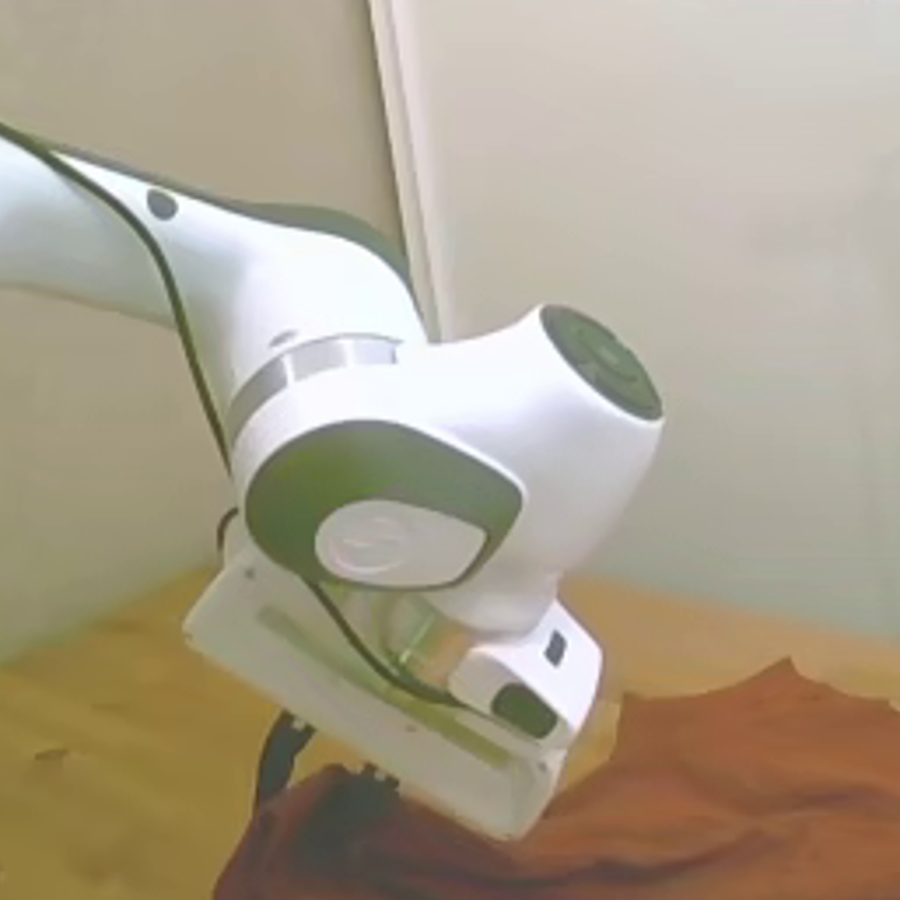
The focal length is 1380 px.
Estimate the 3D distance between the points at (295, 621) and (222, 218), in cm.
20.1
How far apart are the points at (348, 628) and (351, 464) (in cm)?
16.2
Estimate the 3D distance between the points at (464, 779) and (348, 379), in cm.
24.4
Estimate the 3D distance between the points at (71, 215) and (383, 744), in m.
0.30
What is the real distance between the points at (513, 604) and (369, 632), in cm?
7.0
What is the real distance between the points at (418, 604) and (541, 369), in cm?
12.8
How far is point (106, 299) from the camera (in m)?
0.58
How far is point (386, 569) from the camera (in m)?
0.55
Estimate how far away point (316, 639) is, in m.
0.66
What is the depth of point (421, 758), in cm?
67.5
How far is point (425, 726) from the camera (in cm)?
66.7
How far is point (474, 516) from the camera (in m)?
0.54
